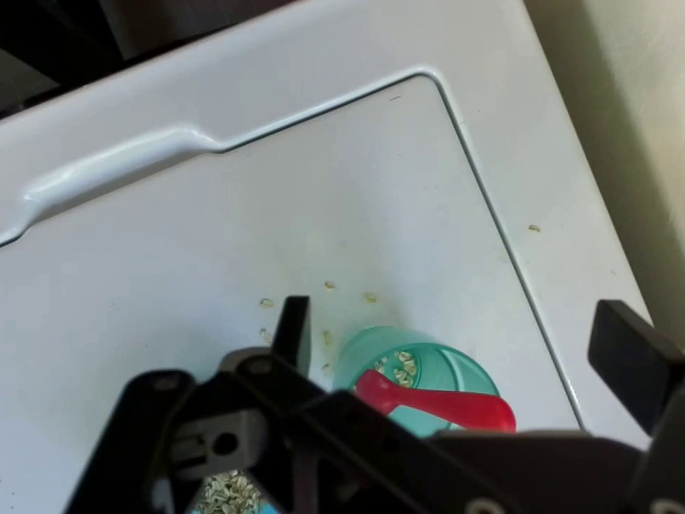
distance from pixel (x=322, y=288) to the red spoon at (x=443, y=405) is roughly 14 centimeters
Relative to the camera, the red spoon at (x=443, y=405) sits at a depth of 28 centimeters.
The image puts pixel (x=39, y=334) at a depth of 39 centimeters.
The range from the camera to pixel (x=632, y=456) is 9 centimeters.
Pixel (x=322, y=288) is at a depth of 40 centimeters.
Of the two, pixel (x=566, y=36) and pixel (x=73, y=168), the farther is pixel (x=566, y=36).
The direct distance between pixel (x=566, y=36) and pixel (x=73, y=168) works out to 43 centimeters.
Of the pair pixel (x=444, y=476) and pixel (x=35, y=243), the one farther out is pixel (x=35, y=243).
